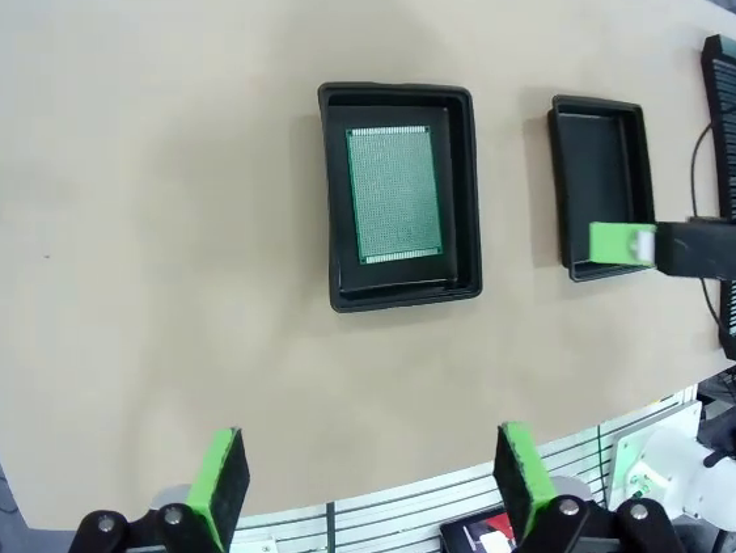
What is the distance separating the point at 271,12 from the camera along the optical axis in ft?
1.227

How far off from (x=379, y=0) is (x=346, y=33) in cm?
5.0

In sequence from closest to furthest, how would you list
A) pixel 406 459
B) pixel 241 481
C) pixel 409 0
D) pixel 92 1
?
1. pixel 241 481
2. pixel 92 1
3. pixel 409 0
4. pixel 406 459

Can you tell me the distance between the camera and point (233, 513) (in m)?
0.118

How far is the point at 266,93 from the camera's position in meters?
0.382

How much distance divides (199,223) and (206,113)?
95 millimetres

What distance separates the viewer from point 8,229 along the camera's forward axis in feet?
1.086

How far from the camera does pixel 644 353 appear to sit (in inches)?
20.77

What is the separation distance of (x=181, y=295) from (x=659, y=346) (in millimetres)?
568

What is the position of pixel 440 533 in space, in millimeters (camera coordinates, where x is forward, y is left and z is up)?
(633, -109, -386)

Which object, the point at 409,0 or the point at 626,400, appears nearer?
the point at 409,0

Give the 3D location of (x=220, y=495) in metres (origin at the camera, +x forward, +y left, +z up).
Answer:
(0.112, 0.039, -0.058)

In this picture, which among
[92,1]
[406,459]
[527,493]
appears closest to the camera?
[527,493]

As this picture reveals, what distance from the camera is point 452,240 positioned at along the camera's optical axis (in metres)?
0.439

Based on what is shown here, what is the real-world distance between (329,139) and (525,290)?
24.9cm

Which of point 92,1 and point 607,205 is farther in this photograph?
point 607,205

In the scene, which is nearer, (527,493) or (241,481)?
(527,493)

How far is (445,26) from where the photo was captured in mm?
417

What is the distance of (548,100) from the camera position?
1.491ft

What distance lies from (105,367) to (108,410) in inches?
1.62

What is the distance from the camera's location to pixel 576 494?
0.343 feet

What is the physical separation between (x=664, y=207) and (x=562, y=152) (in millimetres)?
203

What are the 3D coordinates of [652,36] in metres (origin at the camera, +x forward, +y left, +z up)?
(0.489, -0.376, 0.323)
